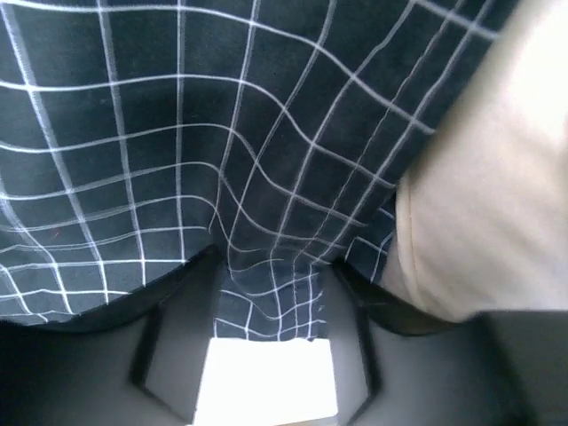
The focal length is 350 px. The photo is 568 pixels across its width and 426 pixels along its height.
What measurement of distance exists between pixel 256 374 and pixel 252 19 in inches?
8.30

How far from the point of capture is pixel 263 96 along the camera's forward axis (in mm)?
110

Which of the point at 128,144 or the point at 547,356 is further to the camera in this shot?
the point at 128,144

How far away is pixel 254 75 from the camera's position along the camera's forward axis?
0.348ft

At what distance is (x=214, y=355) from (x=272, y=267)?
0.097 metres

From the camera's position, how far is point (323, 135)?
0.115 meters

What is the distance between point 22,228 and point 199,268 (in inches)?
2.82

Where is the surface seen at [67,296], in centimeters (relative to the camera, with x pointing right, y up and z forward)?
(-9.9, -3.7, 15.8)

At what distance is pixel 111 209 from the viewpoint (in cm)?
13.3

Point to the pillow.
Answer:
[497, 204]

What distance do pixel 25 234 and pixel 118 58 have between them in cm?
8.1

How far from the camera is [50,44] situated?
0.289 ft

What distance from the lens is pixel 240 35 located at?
3.85 inches

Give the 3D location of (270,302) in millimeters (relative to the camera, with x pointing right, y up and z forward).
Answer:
(-6, -39, 160)

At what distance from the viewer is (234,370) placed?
22.6 cm

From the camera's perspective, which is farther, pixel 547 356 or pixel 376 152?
pixel 376 152

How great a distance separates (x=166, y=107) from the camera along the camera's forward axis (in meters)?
0.111

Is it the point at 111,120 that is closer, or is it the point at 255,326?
the point at 111,120
